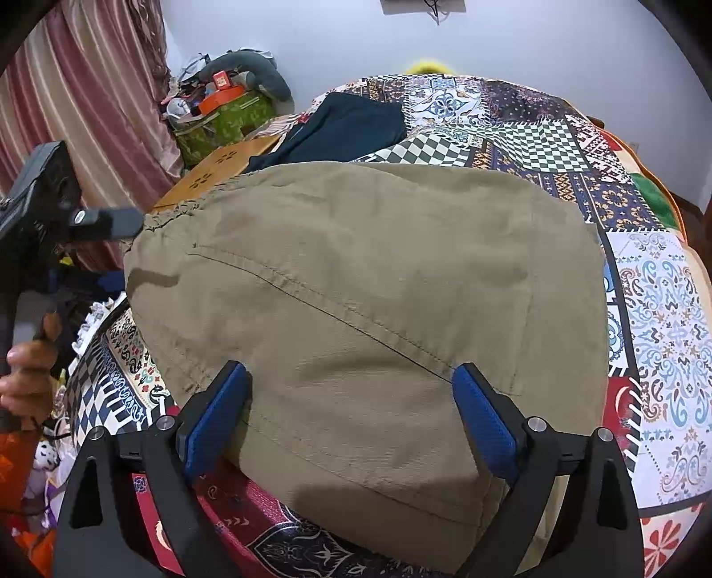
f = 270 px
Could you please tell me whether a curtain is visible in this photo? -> Yes, a striped curtain hangs on the left side.
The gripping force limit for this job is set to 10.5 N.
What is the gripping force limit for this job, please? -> It is 10.5 N.
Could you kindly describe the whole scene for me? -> A large piece of khaki fabric is held up in front of a surface covered with a colourful patchwork-patterned cloth, with two black gripper jaws with blue pads in the foreground. A dark folded cloth lies behind it, and a pile of assorted items sits near a striped curtain at the back left. Part of a hand and a black device can be seen at the left edge, and the wall behind is pale.
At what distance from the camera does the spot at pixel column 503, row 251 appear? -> The depth is 160 millimeters.
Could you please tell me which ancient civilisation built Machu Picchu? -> Machu Picchu was built by the Inca civilisation in the 15th century.
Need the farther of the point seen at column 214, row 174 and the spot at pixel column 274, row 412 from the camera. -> the point seen at column 214, row 174
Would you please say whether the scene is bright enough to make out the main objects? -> Yes, the scene is well lit and the main objects are easy to make out.
